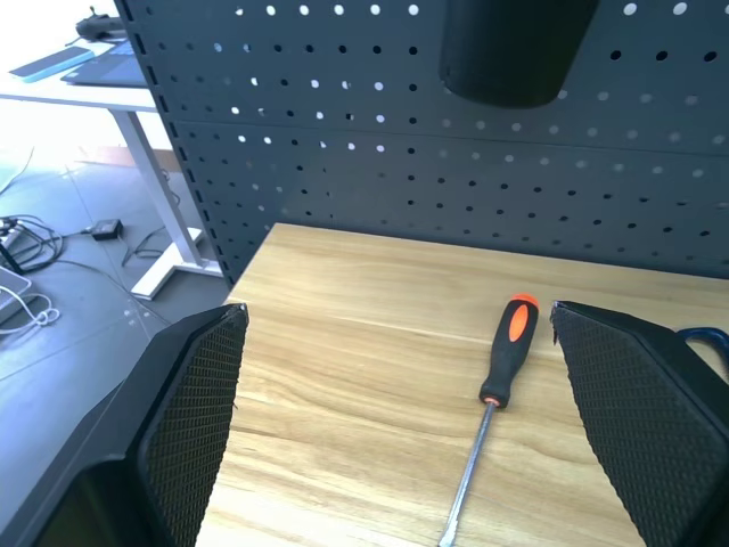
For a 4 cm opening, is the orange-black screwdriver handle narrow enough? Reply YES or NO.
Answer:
YES
